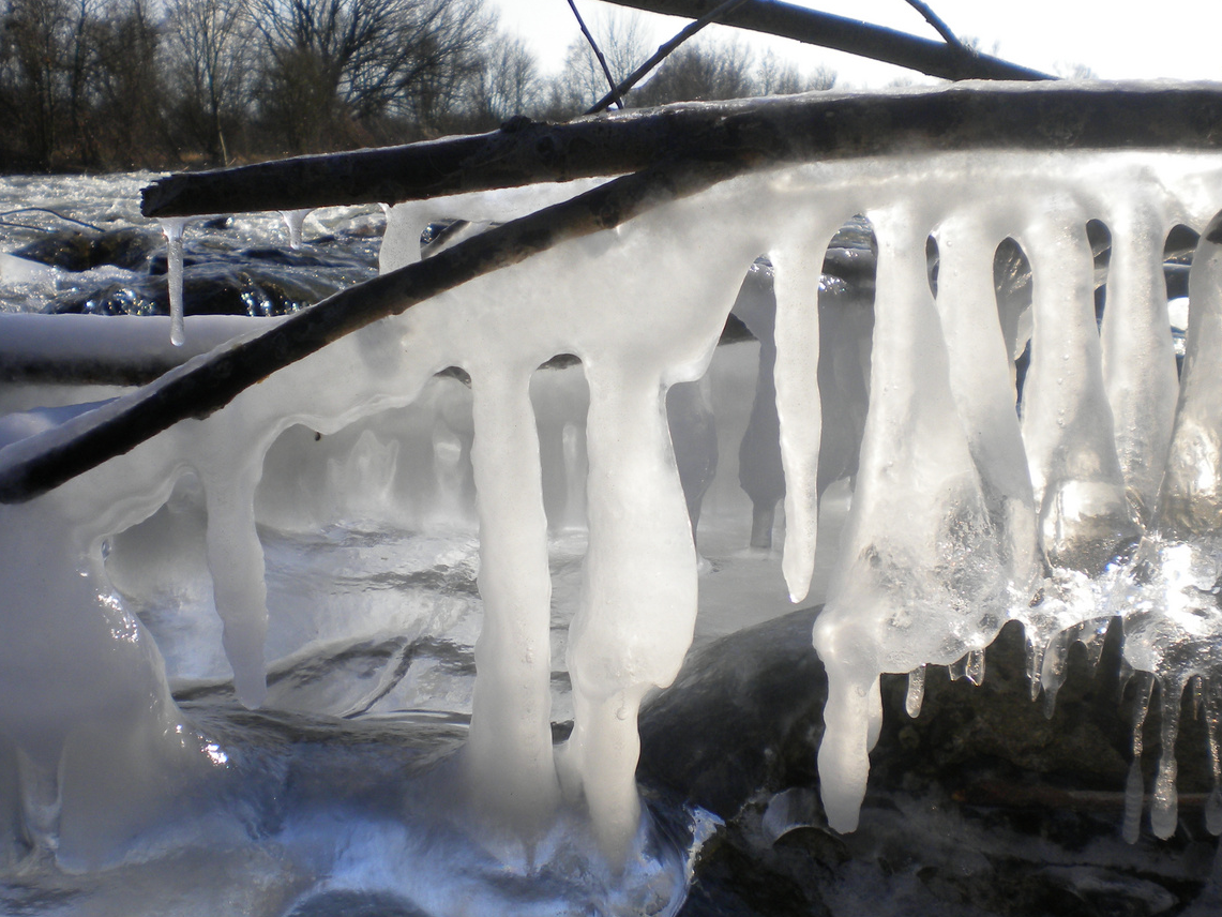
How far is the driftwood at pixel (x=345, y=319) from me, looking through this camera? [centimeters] 70.9cm.
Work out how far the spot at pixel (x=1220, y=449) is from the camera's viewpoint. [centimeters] 65.8cm.
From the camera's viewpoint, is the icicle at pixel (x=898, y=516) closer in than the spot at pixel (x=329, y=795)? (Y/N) Y.
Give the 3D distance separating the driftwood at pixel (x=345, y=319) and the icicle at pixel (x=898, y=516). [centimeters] 39.1cm.
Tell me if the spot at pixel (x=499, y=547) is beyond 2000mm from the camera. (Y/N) N.
